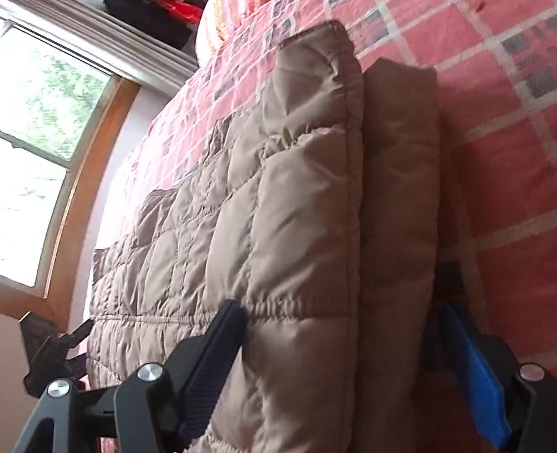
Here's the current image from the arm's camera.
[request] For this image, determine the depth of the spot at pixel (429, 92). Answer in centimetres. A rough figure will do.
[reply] 13 cm
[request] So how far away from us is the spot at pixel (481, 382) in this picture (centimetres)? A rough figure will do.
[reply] 7 cm
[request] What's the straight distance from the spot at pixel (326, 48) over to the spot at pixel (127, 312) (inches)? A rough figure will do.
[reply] 10 in
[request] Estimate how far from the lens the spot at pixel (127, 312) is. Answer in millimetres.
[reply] 263 mm
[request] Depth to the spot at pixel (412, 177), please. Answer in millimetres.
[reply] 115 mm
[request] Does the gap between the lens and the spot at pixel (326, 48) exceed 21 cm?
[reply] nope
